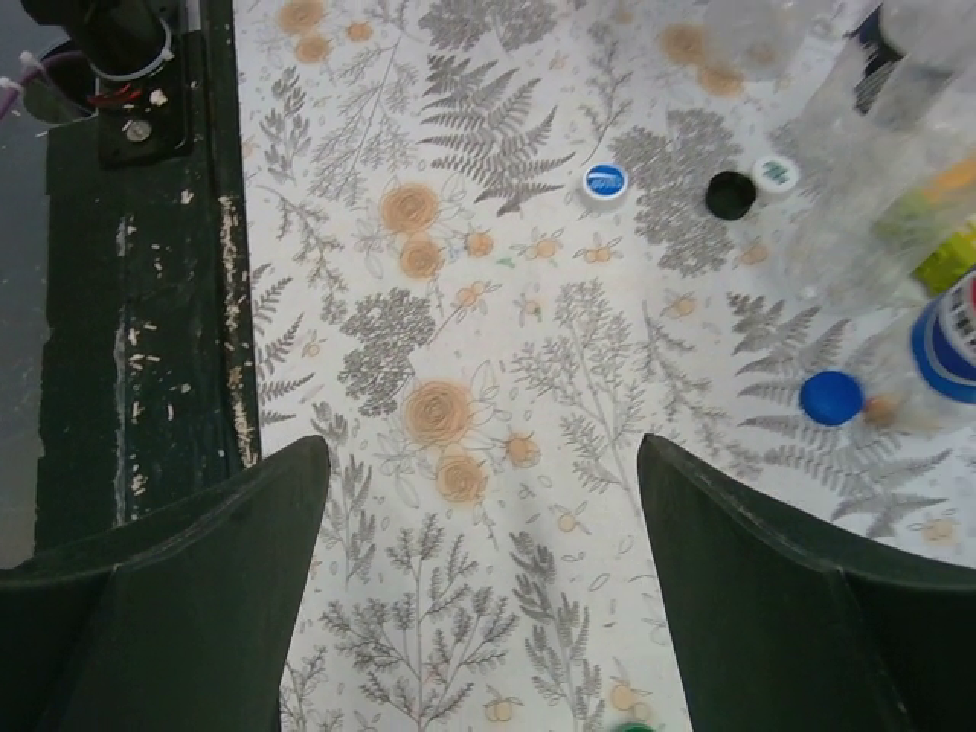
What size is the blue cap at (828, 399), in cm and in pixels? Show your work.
Actual size ≈ 3.3 cm
Edge pixels: (806, 414), (856, 381)
Apparent size = √((856 − 806)² + (414 − 381)²) = 60 px
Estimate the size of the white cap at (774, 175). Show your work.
Actual size ≈ 2.9 cm
Edge pixels: (756, 185), (796, 165)
Apparent size = √((796 − 756)² + (185 − 165)²) = 45 px
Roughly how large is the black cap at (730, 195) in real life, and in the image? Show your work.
Actual size ≈ 3.2 cm
Edge pixels: (723, 219), (738, 172)
Apparent size = √((738 − 723)² + (219 − 172)²) = 49 px
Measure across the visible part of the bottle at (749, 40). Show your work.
Actual size ≈ 6.8 cm
Edge pixels: (705, 40), (801, 40)
Apparent size = 801 − 705 = 96 px
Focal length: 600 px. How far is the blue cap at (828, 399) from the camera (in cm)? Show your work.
Depth = focal length × actual size / apparent size = 600 × 3.3 / 60 = 33.0 cm
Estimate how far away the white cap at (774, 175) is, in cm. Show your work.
Depth = focal length × actual size / apparent size = 600 × 2.9 / 45 = 38.7 cm
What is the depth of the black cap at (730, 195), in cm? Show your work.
Depth = focal length × actual size / apparent size = 600 × 3.2 / 49 = 39.2 cm
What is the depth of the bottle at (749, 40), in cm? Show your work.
Depth = focal length × actual size / apparent size = 600 × 6.8 / 96 = 42.5 cm
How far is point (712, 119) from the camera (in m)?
0.410
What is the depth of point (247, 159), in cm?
43.4
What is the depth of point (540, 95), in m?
0.431
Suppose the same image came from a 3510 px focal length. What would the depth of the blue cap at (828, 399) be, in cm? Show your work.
Depth = focal length × actual size / apparent size = 3510 × 3.3 / 60 = 193.1 cm
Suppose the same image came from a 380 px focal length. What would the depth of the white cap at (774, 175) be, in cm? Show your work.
Depth = focal length × actual size / apparent size = 380 × 2.9 / 45 = 24.5 cm
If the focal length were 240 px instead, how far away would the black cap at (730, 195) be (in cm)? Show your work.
Depth = focal length × actual size / apparent size = 240 × 3.2 / 49 = 15.7 cm
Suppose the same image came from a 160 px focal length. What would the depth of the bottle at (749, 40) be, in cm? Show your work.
Depth = focal length × actual size / apparent size = 160 × 6.8 / 96 = 11.3 cm
